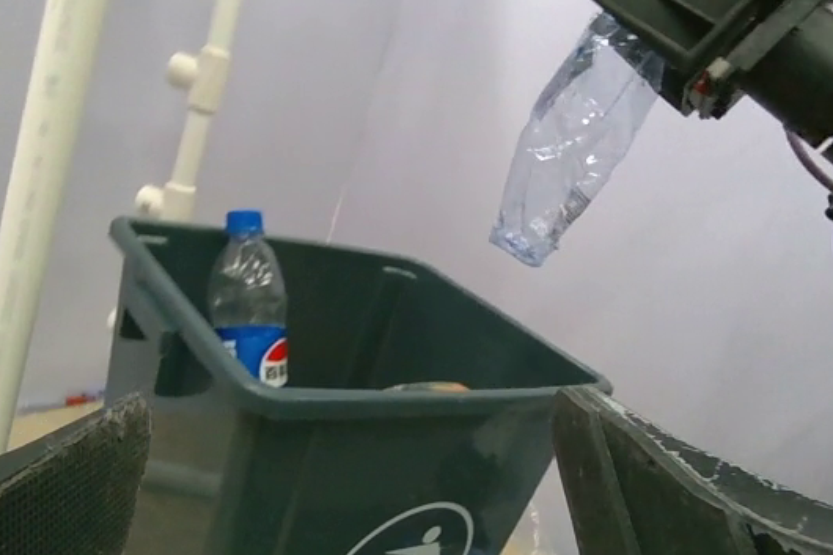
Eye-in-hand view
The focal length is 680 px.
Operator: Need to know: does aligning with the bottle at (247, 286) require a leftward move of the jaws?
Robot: yes
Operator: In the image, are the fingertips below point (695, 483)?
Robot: no
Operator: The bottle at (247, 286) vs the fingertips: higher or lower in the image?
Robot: higher
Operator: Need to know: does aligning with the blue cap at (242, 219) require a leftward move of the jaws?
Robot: yes
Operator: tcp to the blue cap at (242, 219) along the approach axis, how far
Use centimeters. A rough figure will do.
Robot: 32 cm
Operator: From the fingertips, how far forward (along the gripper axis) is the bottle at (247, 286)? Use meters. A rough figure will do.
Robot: 0.28 m
